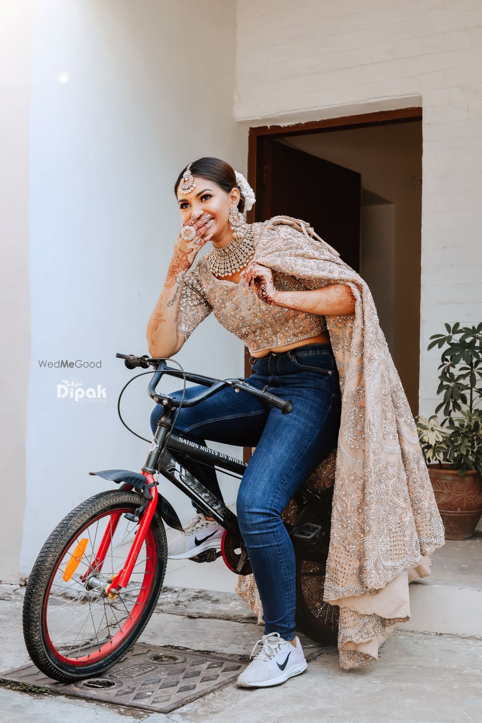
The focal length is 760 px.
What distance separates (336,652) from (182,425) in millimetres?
893

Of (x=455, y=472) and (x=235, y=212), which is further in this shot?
(x=455, y=472)

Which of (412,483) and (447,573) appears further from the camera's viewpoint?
(447,573)

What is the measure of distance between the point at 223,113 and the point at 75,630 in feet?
9.78

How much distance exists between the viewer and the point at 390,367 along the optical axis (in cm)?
229

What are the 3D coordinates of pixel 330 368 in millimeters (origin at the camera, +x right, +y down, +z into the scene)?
(270, 23, 2305)

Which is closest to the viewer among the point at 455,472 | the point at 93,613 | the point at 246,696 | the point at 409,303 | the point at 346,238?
the point at 246,696

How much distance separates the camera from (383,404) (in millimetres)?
2211

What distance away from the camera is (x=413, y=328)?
7125mm

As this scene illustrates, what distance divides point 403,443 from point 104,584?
948 mm

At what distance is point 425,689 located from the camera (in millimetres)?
2127

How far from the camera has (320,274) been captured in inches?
85.3

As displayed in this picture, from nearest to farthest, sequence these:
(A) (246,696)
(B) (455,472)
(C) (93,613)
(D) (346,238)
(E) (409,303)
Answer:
1. (A) (246,696)
2. (C) (93,613)
3. (B) (455,472)
4. (D) (346,238)
5. (E) (409,303)

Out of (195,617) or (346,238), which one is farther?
(346,238)

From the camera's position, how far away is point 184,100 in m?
4.07

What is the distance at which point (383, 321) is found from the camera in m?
6.99

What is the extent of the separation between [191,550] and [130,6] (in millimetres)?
2646

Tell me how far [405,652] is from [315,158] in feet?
11.7

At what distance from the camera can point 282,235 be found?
2279 millimetres

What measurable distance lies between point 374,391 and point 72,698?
1.17 metres

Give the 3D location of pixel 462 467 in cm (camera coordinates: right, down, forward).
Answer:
(100, 48, 343)

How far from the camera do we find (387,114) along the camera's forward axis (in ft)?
13.8

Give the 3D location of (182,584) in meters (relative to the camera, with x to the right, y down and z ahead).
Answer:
(-0.24, 0.92, 3.12)
